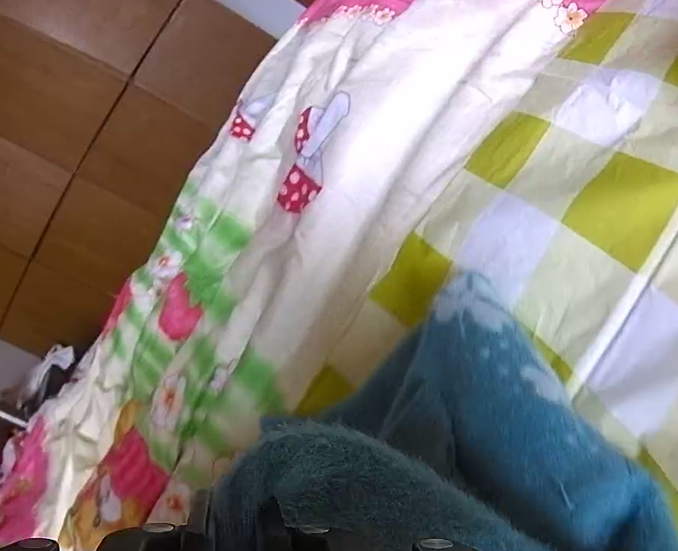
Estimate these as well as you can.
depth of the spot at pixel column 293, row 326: 45.1cm
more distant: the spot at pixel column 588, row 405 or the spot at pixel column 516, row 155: the spot at pixel column 516, row 155
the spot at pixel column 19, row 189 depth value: 190.2cm
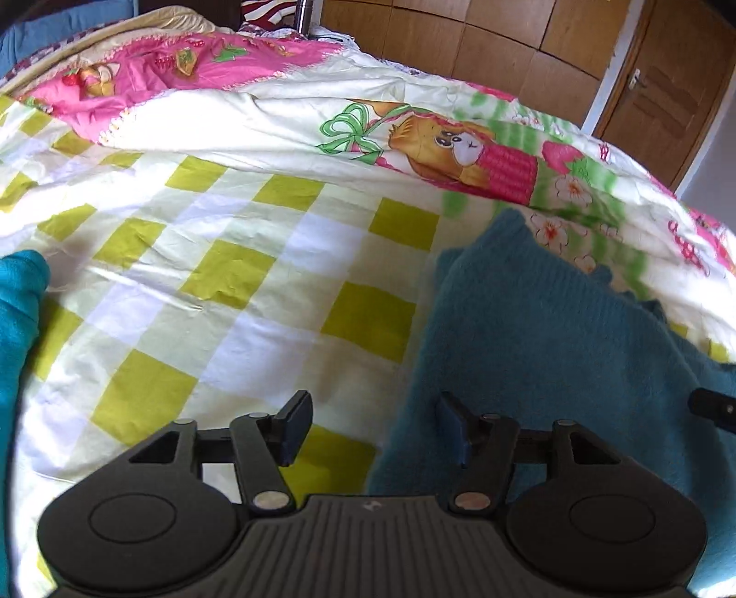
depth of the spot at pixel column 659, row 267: 32.4cm
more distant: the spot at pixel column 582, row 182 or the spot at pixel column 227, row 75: the spot at pixel column 227, row 75
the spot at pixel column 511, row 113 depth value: 57.5cm
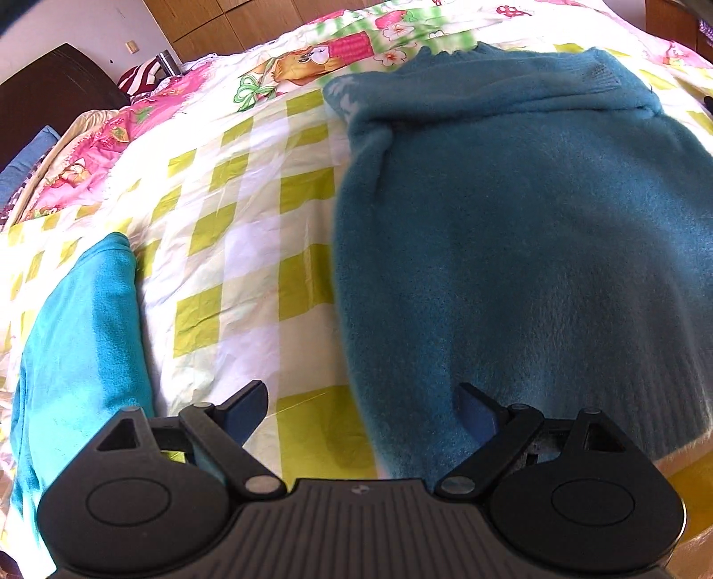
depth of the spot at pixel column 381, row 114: 26.5cm
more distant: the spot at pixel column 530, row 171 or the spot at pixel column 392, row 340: the spot at pixel column 530, row 171
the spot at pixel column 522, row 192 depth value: 21.1cm
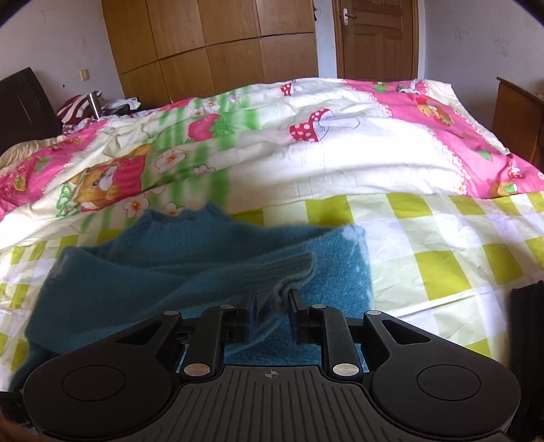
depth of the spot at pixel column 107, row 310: 22.2cm
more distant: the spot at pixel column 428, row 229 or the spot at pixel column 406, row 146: the spot at pixel column 406, row 146
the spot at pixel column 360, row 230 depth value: 23.9cm
